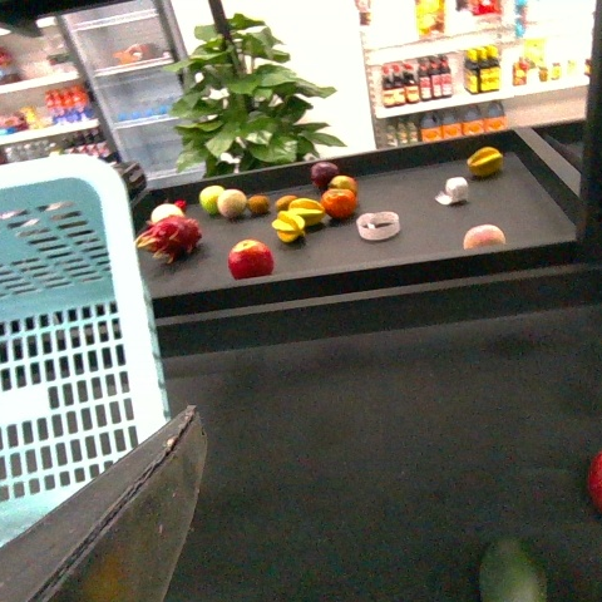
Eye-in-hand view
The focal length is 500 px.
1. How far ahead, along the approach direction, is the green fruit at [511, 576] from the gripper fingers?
Approx. 7.0 in.
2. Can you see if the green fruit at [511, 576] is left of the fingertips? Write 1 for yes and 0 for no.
0
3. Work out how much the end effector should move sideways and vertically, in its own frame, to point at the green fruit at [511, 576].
4.8 in to the right, 13.5 in down.
